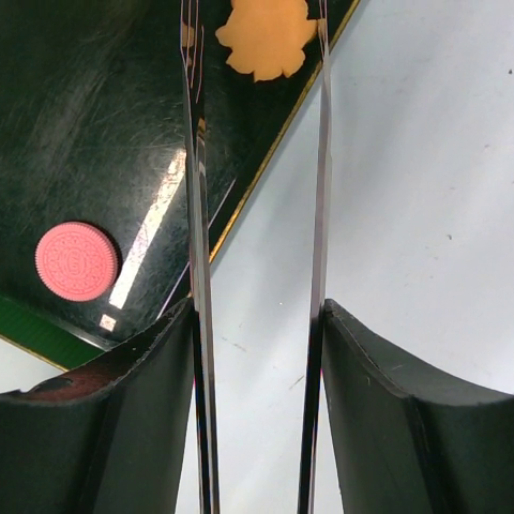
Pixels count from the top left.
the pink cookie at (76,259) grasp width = 4 centimetres
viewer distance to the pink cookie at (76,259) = 23 centimetres
